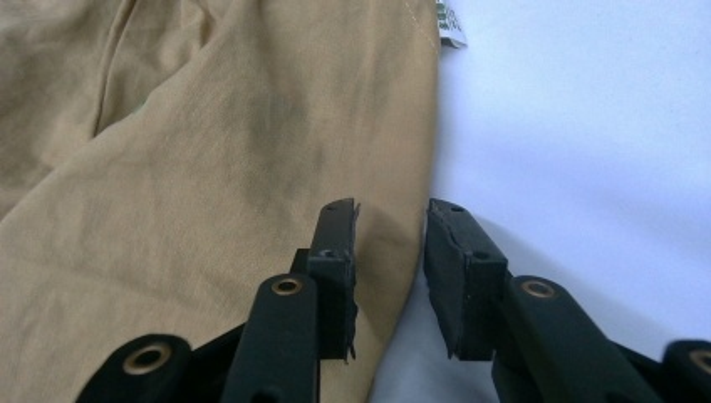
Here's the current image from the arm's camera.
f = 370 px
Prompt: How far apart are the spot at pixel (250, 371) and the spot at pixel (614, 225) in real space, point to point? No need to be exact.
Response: 110 mm

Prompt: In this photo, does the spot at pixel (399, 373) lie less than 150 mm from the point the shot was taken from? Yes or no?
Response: yes

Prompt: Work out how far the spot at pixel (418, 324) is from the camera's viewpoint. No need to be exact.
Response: 89 mm

